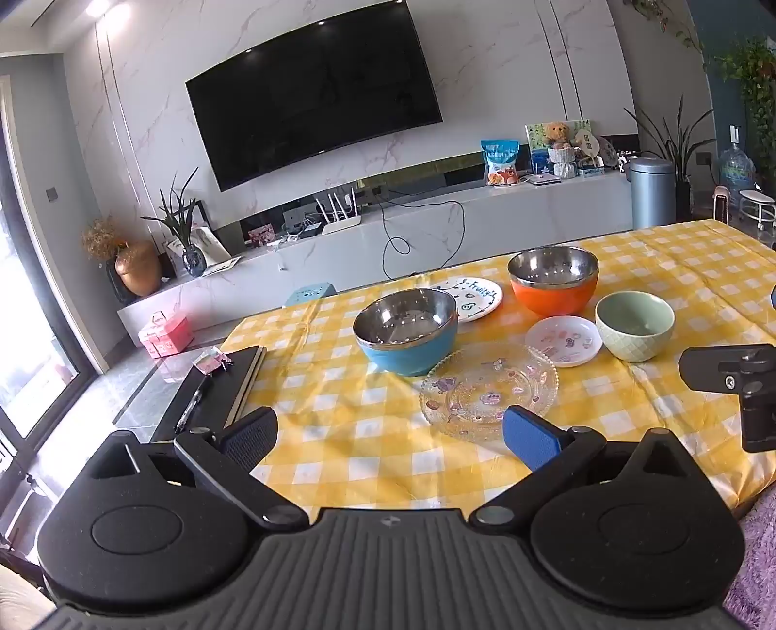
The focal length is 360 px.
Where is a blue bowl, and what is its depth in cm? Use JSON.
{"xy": [416, 324], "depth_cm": 43.8}
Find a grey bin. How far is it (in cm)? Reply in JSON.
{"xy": [650, 176], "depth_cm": 117.9}
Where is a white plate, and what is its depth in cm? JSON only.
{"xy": [570, 339], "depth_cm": 38.9}
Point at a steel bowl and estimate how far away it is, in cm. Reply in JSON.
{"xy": [564, 270], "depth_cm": 44.7}
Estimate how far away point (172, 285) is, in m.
1.80
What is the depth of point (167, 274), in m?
1.96
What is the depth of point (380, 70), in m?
1.34
